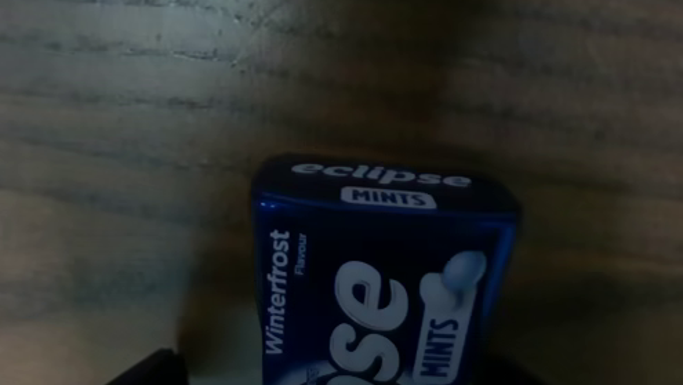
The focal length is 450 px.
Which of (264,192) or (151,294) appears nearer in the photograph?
(264,192)

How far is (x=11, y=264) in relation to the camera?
0.092 m

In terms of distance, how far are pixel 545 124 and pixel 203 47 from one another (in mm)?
60

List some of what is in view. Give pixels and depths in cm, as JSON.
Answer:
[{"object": "mint tin", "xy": [380, 323], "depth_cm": 6.5}]

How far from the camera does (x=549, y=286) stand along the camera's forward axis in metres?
0.089

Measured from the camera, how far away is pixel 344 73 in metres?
0.078

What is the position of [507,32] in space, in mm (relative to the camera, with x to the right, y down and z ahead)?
(27, -26, 75)

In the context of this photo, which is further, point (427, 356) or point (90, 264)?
point (90, 264)

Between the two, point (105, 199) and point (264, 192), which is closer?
point (264, 192)

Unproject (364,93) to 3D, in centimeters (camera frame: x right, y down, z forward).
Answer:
(0.4, -1.7, 7.9)

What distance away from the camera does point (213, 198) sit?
0.281ft

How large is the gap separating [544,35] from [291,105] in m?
0.043

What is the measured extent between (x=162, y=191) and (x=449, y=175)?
0.053 metres

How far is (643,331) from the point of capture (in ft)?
0.301

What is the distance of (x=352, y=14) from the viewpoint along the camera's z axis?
0.247ft

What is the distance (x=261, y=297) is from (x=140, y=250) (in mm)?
36

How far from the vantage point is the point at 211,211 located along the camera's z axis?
0.284 feet

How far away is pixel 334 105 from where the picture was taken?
8.0cm
